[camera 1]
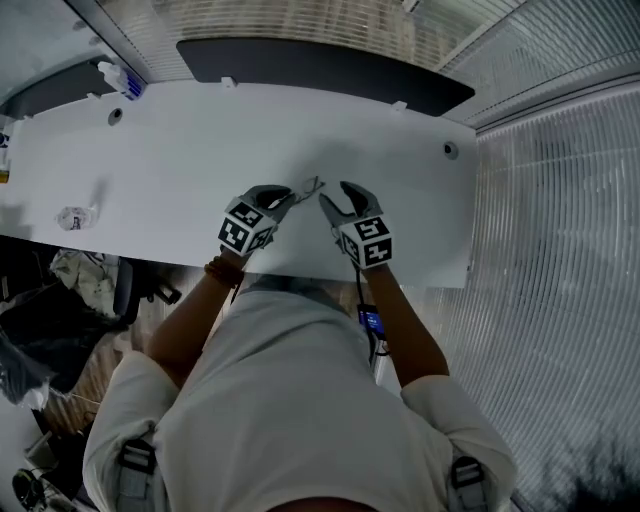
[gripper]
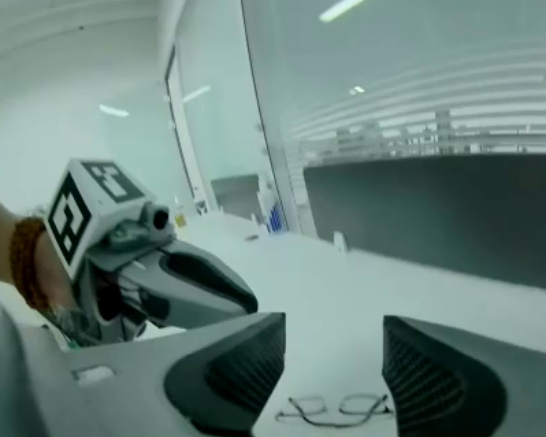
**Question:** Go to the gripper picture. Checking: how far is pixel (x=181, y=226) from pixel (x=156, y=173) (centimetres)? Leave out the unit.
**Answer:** 127.3

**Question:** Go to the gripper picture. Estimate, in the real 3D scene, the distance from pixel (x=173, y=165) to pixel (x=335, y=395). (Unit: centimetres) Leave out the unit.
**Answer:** 265.9

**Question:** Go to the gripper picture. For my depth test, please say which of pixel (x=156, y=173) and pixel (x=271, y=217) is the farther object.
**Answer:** pixel (x=156, y=173)

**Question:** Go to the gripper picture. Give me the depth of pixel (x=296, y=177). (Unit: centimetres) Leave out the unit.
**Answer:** 68.6

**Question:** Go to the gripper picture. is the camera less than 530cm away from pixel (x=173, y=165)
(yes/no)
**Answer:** yes

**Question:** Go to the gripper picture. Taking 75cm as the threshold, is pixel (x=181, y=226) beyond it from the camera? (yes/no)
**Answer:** yes

